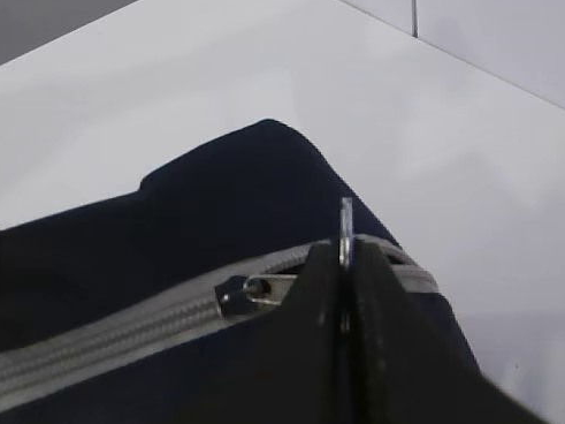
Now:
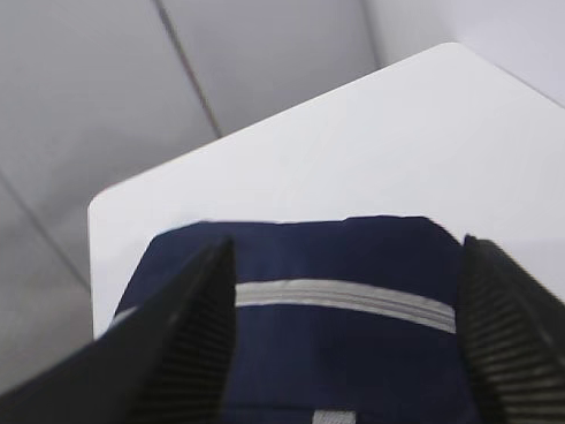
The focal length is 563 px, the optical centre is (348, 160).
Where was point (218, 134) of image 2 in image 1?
out of view
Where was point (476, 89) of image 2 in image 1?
[277, 6]
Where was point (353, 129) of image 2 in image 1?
[125, 66]
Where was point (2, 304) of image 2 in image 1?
out of view
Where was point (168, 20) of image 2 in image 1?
out of view
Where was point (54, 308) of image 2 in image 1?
out of view
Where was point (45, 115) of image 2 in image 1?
out of view
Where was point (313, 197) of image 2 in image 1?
[73, 160]
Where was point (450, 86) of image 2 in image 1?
[245, 6]
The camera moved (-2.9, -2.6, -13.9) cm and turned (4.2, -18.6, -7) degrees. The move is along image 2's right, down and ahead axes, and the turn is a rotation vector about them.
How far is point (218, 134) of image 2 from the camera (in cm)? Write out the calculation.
Same point in image 1: out of view, so can't triangulate
Depth by eye ≈ 124.5 cm
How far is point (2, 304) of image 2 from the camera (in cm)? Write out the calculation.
Same point in image 1: out of view, so can't triangulate
Depth by eye ≈ 124.2 cm
